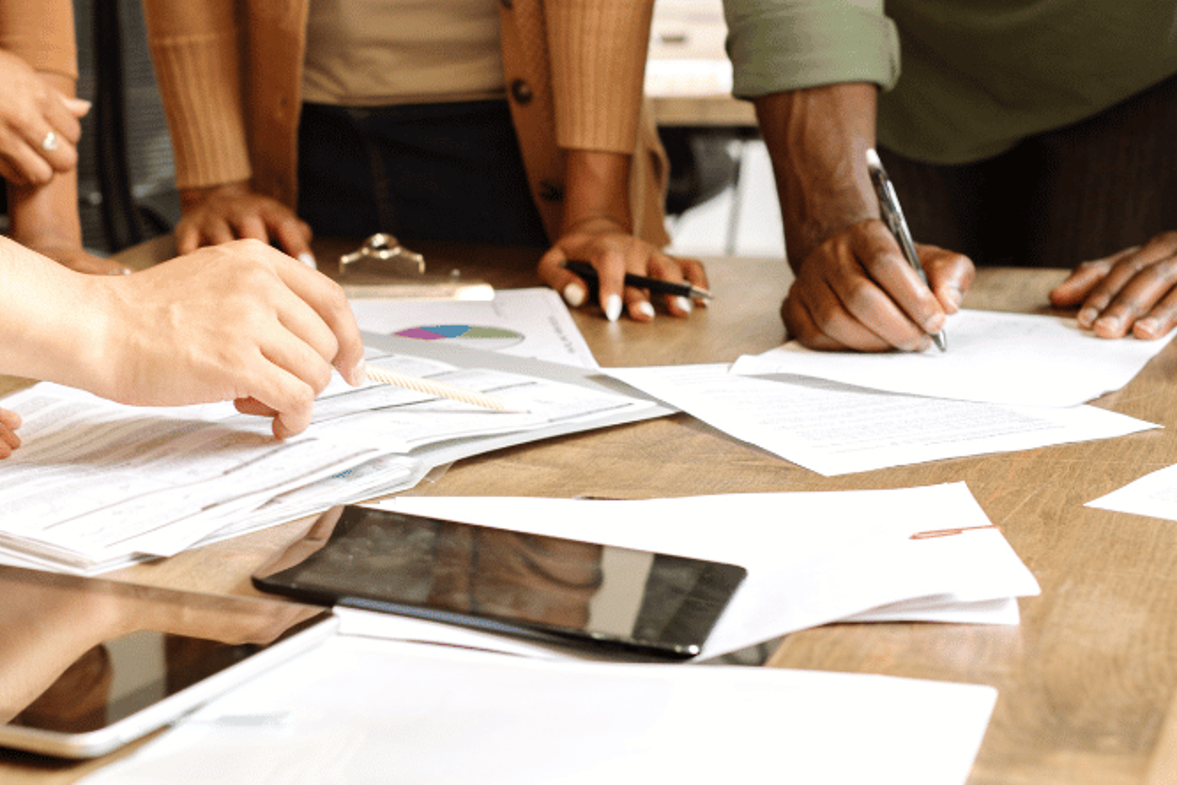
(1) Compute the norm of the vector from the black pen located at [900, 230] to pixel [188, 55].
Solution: 0.576 metres
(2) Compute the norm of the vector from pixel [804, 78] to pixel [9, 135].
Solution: 0.503 metres
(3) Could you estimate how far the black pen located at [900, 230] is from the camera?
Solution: 1.057 metres
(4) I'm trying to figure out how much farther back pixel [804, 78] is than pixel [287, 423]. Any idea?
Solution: 0.338 metres
